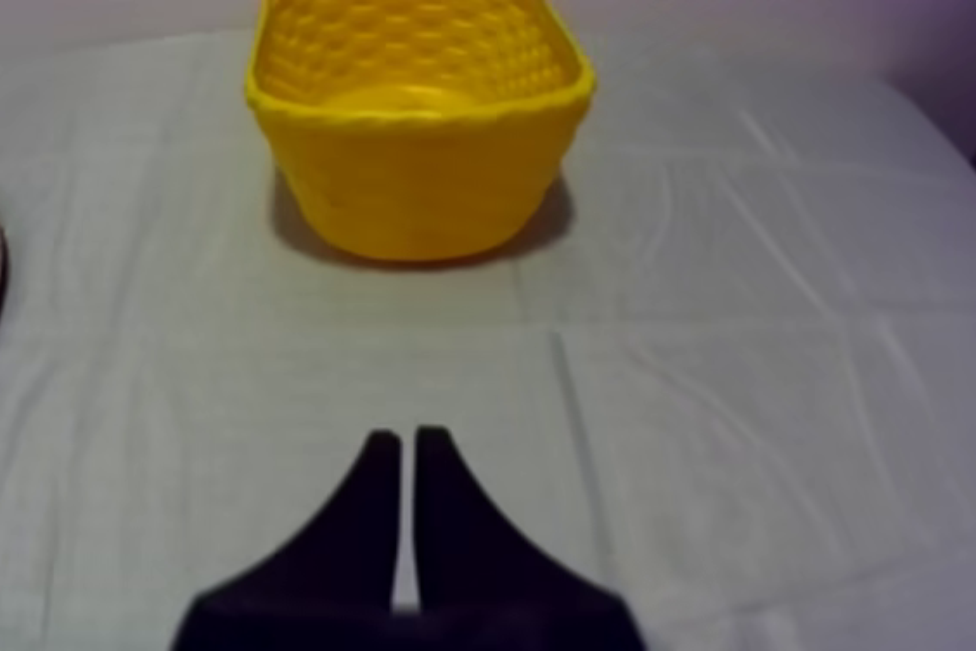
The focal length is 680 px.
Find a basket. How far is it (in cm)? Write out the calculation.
Location: (421, 172)
Opposite edges: (262, 130), (577, 130)
Span in the image = 577 - 262 = 315 px
True span ≈ 15.4 cm
Distance from the camera = focal length × true span / span in the image = 680 × 15.4 / 315 = 33.2 cm
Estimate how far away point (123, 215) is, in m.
0.384
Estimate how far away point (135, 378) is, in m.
0.307
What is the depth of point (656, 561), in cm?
26.2
